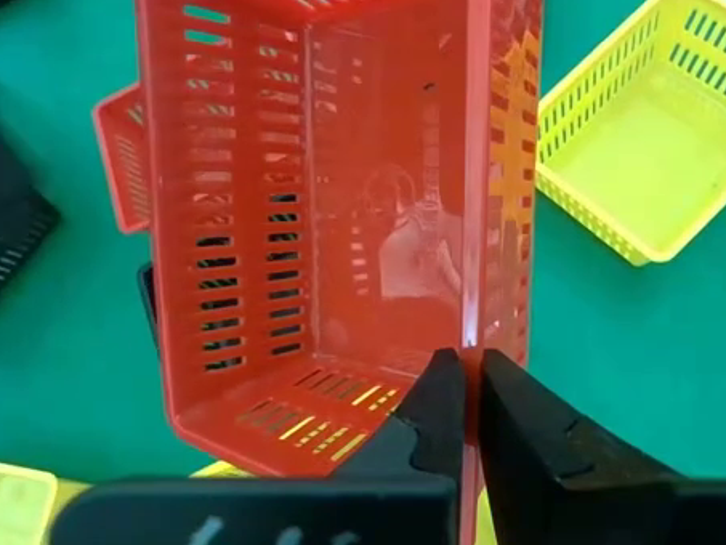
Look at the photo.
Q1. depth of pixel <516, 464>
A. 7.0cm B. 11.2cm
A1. A.

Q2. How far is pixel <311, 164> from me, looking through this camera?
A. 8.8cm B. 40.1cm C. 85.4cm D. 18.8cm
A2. D.

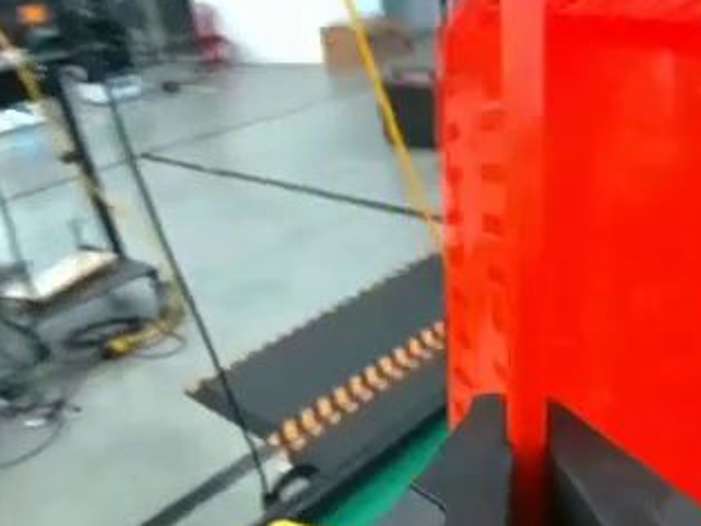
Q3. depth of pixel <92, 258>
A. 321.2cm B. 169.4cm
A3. A.

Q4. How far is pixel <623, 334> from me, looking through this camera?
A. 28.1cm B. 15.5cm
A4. B.

